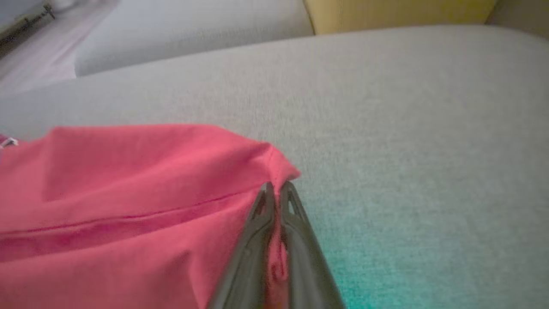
Which is nearest the camera out of the yellow cushion @ x=386, y=14 and pixel x=390, y=147? Answer: Pixel x=390, y=147
Pixel x=309, y=91: how much farther than pixel x=458, y=261? Answer: 8.6 centimetres
Depth estimate for pixel x=389, y=277, please. Answer: 10.6 centimetres
